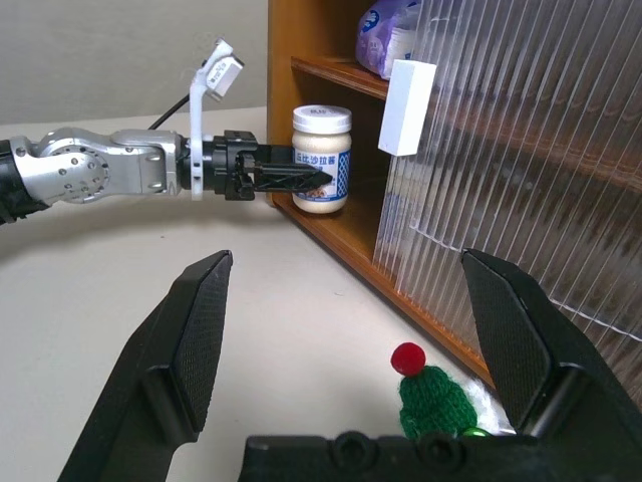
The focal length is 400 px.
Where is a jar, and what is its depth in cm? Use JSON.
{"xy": [322, 141], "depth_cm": 34.5}
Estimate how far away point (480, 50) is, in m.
0.201
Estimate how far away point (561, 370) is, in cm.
6.6
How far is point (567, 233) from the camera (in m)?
0.197
